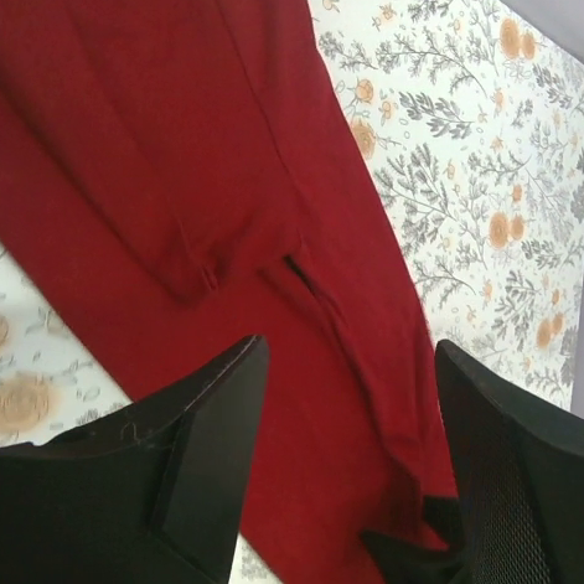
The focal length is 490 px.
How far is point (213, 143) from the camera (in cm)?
28.7
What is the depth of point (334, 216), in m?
0.350
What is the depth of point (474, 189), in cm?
49.0
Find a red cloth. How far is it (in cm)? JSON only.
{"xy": [164, 163], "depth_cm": 26.8}
